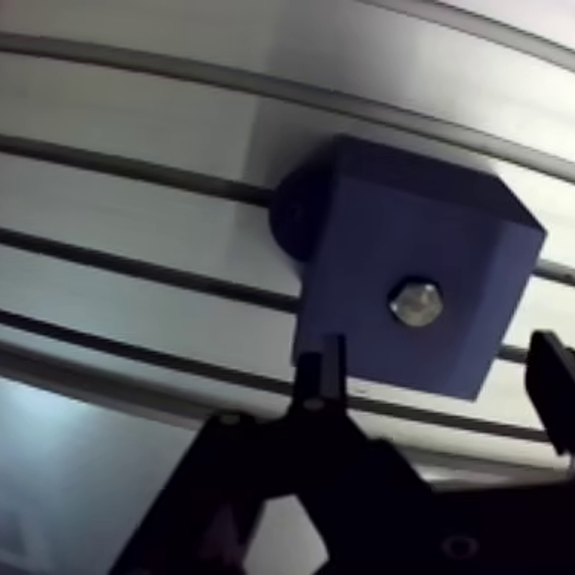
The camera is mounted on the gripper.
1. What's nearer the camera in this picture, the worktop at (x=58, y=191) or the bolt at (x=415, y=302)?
It's the bolt.
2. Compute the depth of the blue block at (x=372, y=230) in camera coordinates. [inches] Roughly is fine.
8 inches or so.
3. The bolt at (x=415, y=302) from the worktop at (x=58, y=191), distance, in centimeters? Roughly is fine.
The distance is about 18 centimeters.
